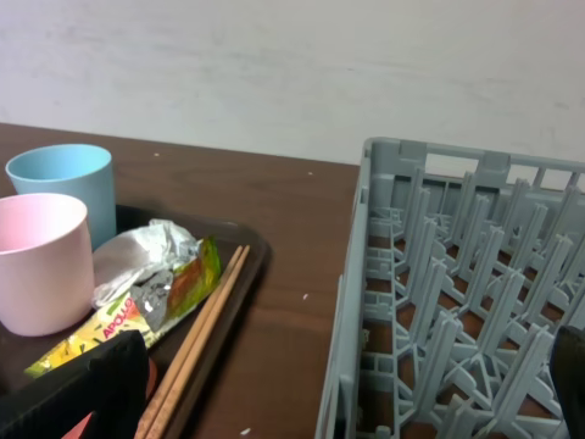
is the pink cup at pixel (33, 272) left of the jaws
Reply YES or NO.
YES
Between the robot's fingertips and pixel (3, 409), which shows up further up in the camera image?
the robot's fingertips
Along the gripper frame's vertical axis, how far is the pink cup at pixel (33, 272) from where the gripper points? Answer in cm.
down by 6.0 cm
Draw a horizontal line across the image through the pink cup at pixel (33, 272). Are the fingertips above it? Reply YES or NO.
NO
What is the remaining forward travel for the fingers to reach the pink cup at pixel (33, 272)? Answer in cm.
~13.3 cm
